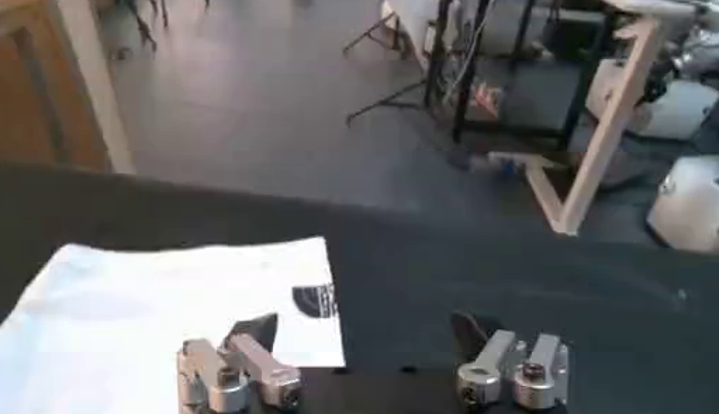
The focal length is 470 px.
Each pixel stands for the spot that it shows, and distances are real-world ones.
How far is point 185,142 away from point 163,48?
4.285ft

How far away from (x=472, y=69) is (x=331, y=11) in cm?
253.5

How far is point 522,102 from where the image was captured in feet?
8.86

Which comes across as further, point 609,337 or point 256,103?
point 256,103

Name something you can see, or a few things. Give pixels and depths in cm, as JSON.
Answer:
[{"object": "small black label", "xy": [313, 302], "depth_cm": 29.4}]

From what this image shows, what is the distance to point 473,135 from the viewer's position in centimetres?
227.2

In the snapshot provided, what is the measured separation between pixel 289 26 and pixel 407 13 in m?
1.21

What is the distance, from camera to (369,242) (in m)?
0.35

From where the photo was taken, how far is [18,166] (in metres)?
0.39

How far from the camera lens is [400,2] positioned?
2.86m

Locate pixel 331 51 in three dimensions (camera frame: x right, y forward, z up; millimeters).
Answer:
(-198, 3234, 1073)

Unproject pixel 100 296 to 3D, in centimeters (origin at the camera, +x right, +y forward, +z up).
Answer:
(-16.1, 28.2, -5.5)

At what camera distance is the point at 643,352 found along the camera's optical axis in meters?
0.29

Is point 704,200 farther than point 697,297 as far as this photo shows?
Yes

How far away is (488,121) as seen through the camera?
7.539ft

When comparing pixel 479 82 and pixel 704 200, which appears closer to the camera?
pixel 704 200

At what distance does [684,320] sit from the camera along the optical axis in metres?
0.31

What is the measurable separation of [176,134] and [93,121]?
1.27 m
